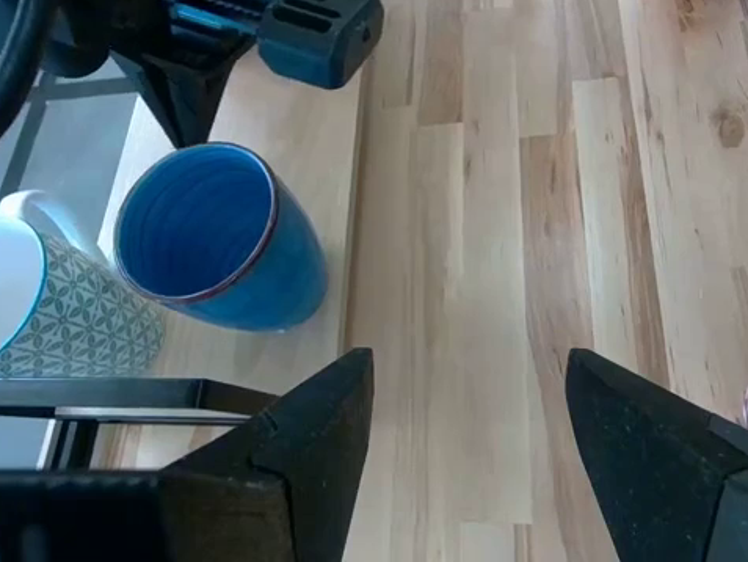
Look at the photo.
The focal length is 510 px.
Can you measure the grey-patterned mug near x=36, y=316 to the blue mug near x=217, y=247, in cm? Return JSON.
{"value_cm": 8.9}

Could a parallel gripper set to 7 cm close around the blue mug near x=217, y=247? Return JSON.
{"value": false}

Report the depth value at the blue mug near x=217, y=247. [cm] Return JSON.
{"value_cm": 28.2}

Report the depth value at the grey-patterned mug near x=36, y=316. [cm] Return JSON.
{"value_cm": 24.0}

